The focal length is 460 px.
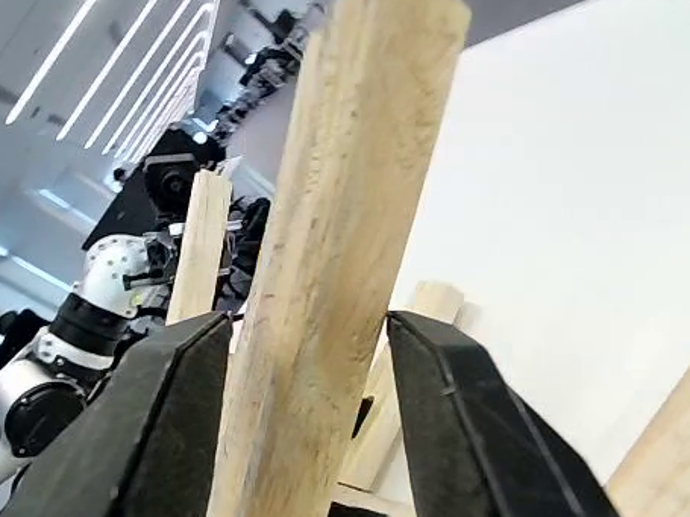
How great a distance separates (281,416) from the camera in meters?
0.10

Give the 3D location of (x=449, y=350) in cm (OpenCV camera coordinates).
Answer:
(1.7, 1.5, 7.7)

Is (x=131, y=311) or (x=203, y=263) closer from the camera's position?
(x=203, y=263)

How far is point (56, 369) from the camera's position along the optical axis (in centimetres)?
36.9

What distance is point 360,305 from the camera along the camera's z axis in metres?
0.10

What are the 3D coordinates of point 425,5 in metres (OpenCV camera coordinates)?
(0.016, -0.052, 0.101)

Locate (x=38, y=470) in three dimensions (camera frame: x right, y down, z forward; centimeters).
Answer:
(-3.8, 2.6, 5.3)

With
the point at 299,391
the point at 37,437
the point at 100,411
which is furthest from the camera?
the point at 37,437

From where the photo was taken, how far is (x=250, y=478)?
0.318 feet

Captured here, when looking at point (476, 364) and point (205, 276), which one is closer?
point (476, 364)

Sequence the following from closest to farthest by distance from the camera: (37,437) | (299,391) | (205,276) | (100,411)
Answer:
1. (100,411)
2. (299,391)
3. (205,276)
4. (37,437)

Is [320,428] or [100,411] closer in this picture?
[100,411]

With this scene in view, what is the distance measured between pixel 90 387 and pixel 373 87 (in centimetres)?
39.5

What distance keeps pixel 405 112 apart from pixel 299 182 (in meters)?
0.03

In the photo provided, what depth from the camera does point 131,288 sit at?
389 millimetres

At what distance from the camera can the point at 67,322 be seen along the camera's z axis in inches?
14.97

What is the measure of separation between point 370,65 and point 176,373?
71 mm

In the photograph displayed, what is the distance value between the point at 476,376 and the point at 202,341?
47 millimetres

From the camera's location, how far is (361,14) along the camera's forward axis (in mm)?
100

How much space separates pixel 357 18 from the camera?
101 mm

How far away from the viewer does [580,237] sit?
313 mm

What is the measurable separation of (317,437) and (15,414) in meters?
0.35
